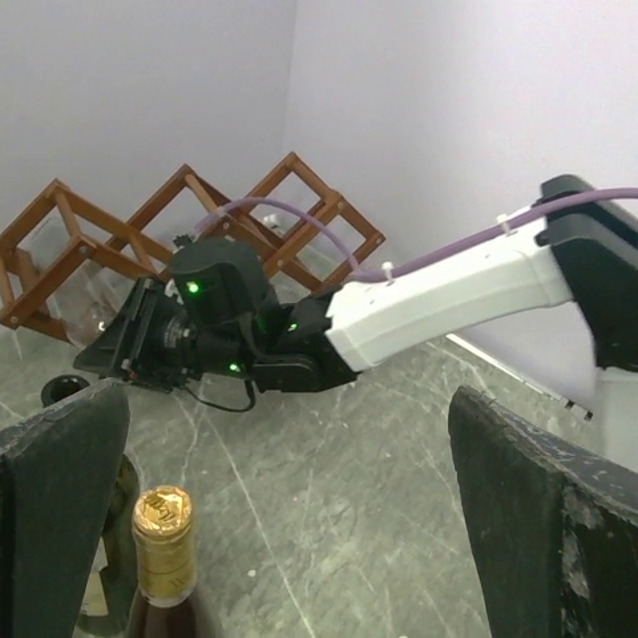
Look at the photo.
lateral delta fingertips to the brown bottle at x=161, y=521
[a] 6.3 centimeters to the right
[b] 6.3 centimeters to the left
[b] 6.3 centimeters to the left
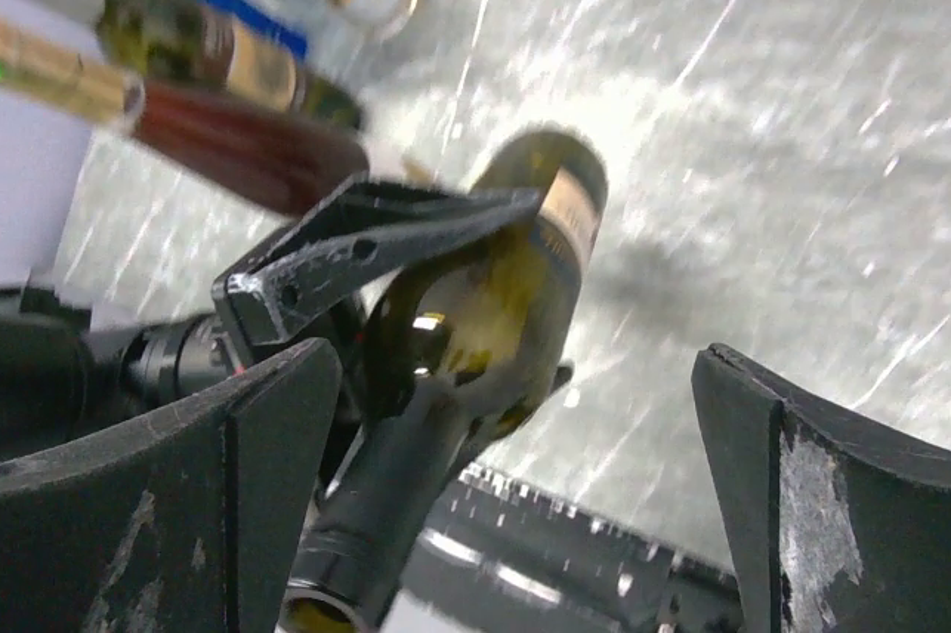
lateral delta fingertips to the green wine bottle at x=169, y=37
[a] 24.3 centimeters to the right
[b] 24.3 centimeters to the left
[b] 24.3 centimeters to the left
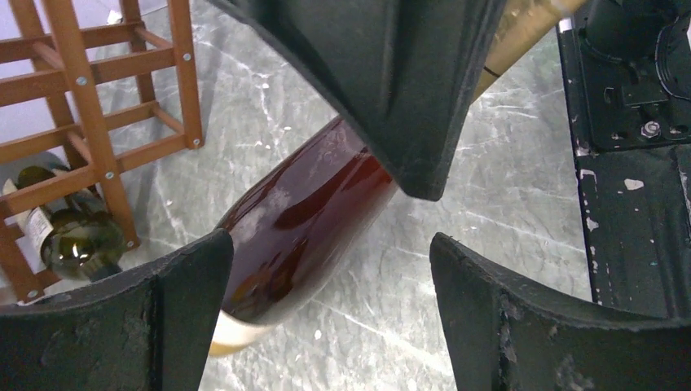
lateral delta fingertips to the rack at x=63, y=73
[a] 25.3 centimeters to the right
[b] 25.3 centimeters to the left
[b] 25.3 centimeters to the left
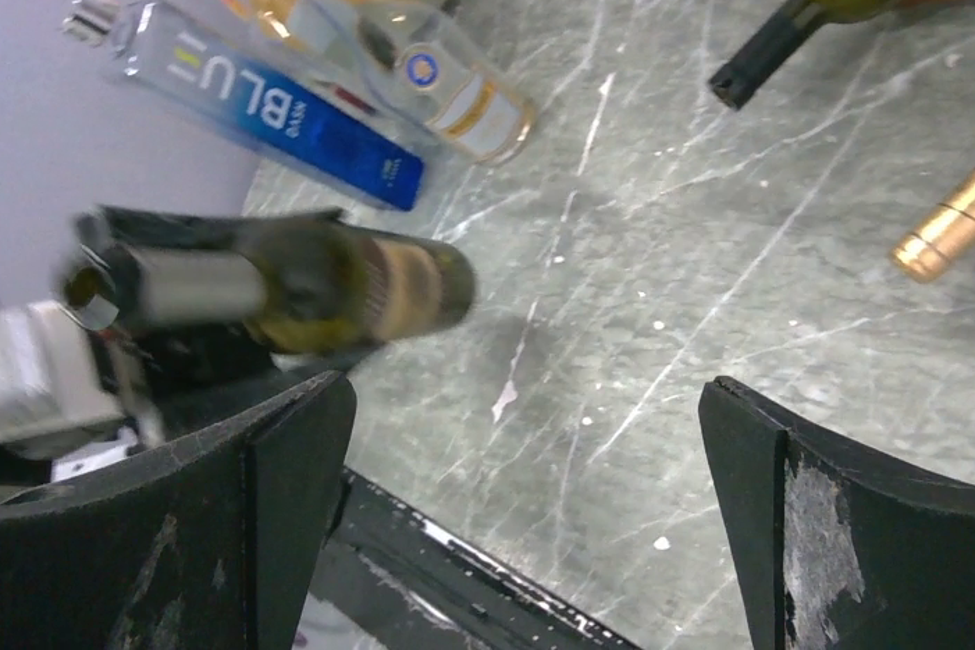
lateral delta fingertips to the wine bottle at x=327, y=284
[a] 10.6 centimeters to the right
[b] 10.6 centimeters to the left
[b] 10.6 centimeters to the left
